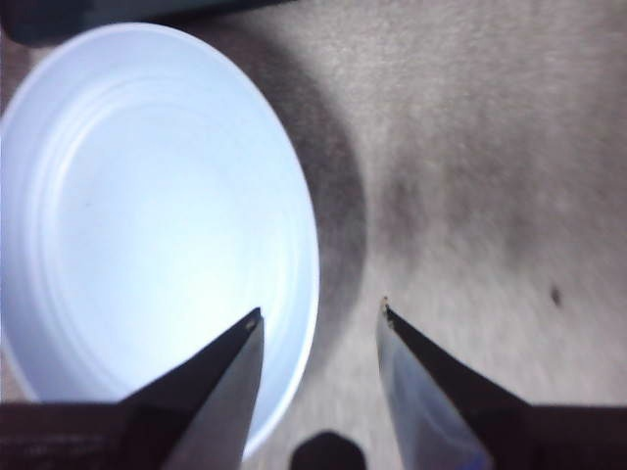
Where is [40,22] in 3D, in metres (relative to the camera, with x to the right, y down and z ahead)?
(-0.157, -0.118, 0.246)

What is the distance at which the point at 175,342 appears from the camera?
221 millimetres

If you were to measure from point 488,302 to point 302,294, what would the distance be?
7.3 cm

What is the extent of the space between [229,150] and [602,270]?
15.4 cm

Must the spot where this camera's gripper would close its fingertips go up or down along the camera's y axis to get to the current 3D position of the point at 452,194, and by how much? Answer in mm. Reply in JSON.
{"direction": "up", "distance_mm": 44}

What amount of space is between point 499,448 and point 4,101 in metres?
0.322

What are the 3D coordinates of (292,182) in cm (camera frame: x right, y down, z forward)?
(-1.2, -2.1, 18.4)

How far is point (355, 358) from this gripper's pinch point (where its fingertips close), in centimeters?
7.0

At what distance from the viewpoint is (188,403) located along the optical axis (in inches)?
3.10

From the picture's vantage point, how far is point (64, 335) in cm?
23.7

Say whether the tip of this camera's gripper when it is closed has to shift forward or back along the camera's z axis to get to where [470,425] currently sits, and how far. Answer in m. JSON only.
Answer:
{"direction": "back", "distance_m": 0.051}

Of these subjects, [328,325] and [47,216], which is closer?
[328,325]

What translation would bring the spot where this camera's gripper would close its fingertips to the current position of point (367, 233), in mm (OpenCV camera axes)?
(18, -30, 58)

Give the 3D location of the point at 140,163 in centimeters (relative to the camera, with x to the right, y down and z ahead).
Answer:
(-9.2, -3.6, 22.5)

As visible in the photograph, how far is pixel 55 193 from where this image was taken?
0.245m

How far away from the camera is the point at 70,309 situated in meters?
0.241

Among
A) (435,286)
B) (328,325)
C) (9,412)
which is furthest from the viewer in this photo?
(328,325)

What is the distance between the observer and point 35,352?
0.229m

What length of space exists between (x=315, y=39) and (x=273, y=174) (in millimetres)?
59

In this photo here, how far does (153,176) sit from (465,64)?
153 mm

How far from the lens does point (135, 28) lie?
19.0 centimetres

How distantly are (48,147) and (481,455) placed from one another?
25.3cm

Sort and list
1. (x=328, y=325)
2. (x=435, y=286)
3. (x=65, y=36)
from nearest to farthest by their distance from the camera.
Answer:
(x=435, y=286) → (x=328, y=325) → (x=65, y=36)

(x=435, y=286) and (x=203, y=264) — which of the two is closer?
(x=435, y=286)

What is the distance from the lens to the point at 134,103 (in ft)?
0.724

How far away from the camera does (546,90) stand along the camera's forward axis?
0.151 meters

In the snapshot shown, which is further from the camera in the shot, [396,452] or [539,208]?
[396,452]
